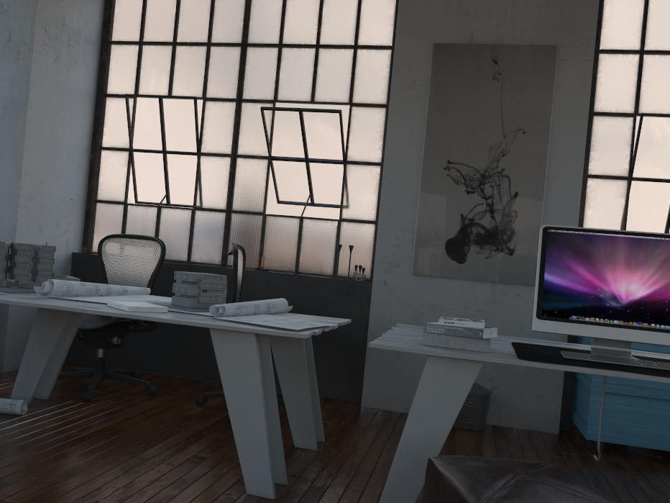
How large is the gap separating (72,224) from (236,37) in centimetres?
203

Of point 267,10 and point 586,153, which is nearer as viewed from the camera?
point 586,153

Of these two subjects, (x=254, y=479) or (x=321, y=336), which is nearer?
(x=254, y=479)

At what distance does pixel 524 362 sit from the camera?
7.83ft

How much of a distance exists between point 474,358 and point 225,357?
1036 mm

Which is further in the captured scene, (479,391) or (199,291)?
(479,391)

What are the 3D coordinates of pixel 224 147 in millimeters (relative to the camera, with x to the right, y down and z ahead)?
(-898, -841, 5196)

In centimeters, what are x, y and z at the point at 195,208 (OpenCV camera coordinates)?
(-114, -35, 521)

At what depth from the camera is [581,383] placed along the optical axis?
423 centimetres

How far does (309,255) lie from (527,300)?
5.50ft

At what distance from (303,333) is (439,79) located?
263cm

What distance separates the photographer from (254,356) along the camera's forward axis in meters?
2.66

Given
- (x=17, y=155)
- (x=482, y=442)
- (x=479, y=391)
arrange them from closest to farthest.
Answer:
(x=482, y=442), (x=479, y=391), (x=17, y=155)

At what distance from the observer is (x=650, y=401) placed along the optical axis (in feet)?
12.5

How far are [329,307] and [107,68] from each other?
280 centimetres

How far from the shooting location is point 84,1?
516cm

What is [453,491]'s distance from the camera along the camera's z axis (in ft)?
5.91

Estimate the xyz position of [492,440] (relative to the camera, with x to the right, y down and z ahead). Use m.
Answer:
(0.97, 1.17, 3.93)

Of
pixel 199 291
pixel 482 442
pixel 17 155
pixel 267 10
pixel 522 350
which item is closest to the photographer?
pixel 522 350

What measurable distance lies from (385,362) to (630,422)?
1599 millimetres

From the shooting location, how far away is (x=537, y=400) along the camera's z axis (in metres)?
4.32

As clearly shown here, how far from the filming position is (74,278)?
3564mm

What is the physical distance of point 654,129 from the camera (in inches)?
175
